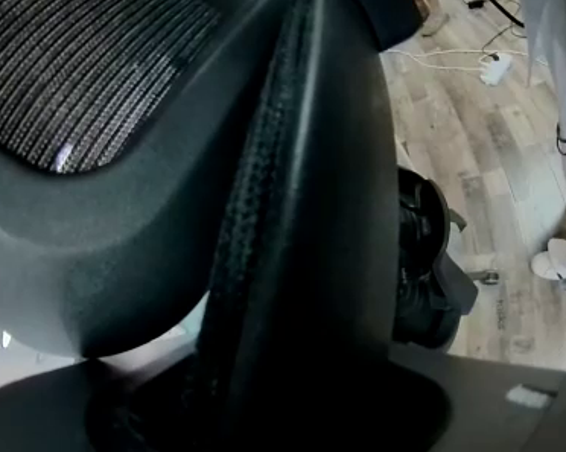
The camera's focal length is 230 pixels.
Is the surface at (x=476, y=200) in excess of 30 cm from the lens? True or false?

True

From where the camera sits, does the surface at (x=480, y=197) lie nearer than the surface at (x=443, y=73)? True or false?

True

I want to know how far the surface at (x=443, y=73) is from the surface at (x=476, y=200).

80.1 cm

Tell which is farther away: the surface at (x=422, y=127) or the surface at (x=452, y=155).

The surface at (x=422, y=127)

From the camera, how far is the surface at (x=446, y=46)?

103.4 cm

